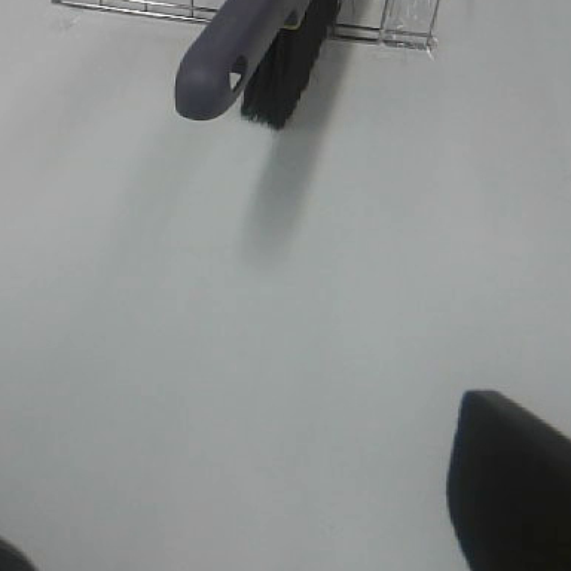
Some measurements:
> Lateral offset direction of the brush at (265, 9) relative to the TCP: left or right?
right
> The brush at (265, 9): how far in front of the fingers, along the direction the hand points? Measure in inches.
10.6
